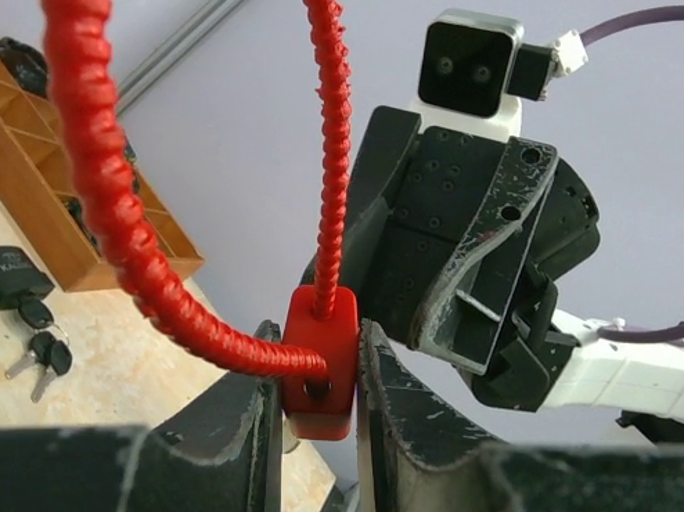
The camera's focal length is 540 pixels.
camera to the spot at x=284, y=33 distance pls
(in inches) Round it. about 34 inches
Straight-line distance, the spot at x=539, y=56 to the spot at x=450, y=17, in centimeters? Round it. about 4 centimeters
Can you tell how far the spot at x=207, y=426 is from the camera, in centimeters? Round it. about 8 centimeters
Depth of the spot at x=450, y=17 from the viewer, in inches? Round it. about 10 inches
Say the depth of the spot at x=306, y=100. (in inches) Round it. about 34 inches
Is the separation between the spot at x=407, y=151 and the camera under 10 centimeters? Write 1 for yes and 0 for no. 0
